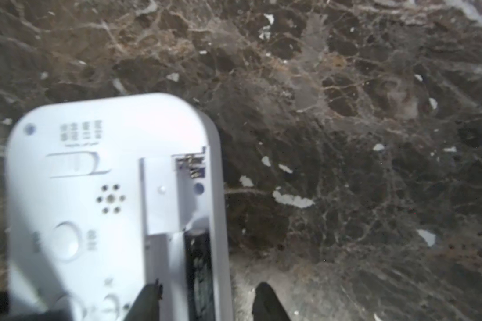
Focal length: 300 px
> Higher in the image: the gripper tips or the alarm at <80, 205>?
The alarm at <80, 205>.
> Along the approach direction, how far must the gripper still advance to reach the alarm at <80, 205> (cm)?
1.7cm.
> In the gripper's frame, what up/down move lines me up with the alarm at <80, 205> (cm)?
Up by 2.1cm.
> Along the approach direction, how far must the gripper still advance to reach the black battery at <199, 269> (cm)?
0.6cm.
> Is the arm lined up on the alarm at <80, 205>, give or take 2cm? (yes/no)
No.
